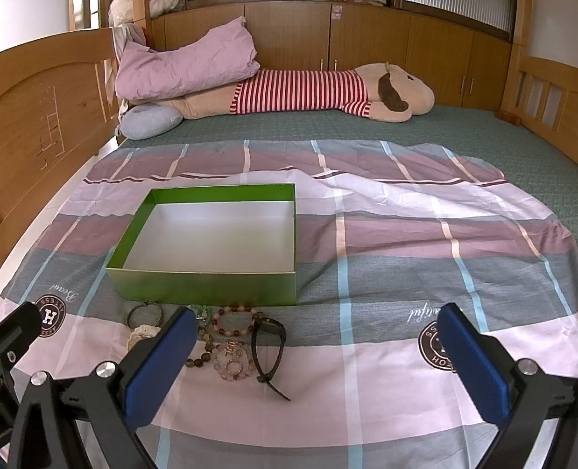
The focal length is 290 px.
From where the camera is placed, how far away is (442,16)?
989 mm

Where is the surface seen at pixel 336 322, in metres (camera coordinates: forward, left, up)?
(0.368, -0.061, -0.117)

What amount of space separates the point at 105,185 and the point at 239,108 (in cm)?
59.1

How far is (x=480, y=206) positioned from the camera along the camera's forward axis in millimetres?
550

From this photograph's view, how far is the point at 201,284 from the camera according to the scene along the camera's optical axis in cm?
36.0

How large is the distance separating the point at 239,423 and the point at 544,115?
5.658 feet

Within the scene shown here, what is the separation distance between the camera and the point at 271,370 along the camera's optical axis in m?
0.319

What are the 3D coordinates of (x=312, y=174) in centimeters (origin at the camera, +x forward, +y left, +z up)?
(65.5, -5.2, 13.8)

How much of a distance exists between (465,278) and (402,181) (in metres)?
0.308

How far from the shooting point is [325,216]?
0.540 metres

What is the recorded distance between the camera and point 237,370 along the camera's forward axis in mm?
319

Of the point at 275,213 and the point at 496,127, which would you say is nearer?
the point at 275,213

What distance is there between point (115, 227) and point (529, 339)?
30.83 inches

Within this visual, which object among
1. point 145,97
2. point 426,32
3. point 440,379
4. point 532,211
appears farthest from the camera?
point 426,32

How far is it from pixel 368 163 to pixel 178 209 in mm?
473

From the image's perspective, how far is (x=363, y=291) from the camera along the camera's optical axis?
1.324 feet

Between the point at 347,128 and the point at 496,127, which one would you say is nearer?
the point at 347,128

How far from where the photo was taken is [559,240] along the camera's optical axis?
0.442 m

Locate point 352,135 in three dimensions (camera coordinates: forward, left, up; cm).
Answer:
(86.1, -19.7, 31.5)

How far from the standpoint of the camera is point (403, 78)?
3.197 feet

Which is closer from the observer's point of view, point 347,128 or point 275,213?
point 275,213

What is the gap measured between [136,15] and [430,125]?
4.560 feet

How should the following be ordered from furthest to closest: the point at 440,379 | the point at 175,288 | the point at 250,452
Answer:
the point at 175,288
the point at 440,379
the point at 250,452
